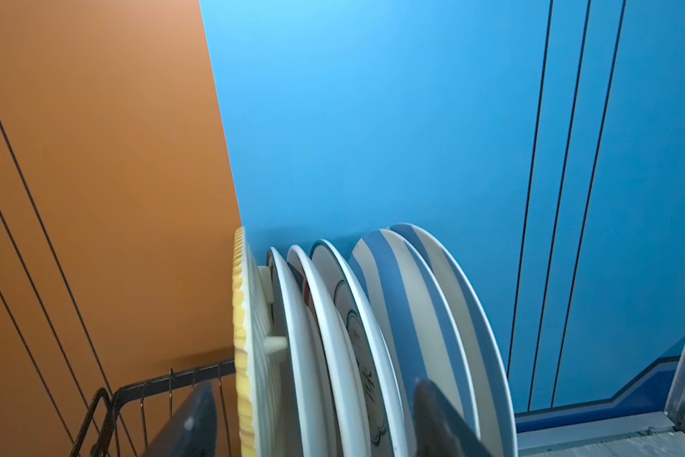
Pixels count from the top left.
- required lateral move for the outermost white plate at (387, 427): right
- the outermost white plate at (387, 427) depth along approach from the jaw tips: 4 centimeters
